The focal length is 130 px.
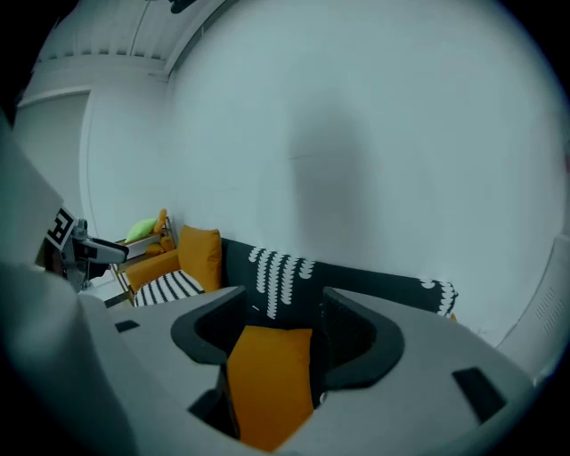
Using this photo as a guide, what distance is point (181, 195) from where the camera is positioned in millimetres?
1076

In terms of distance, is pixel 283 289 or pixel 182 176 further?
pixel 182 176

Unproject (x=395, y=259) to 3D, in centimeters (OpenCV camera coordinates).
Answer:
(31.4, 9.9, 31.8)

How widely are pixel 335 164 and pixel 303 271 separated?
14.12 inches

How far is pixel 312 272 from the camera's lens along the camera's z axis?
43.9 cm

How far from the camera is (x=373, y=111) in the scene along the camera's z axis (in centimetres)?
25.6

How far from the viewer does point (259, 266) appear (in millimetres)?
558

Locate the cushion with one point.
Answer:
(267, 378)

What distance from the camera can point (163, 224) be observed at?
40.97 inches

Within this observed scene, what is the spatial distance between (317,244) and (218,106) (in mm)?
883

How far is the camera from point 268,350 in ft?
0.998

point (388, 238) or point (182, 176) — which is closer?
point (388, 238)

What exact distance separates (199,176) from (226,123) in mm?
437

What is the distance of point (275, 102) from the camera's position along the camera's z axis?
39.5 centimetres

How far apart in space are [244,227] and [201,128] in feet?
2.425

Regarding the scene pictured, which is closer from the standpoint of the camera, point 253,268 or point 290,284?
point 290,284

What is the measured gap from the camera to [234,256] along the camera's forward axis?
2.157ft

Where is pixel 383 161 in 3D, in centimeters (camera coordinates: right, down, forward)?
(25.0, -16.3, 28.4)
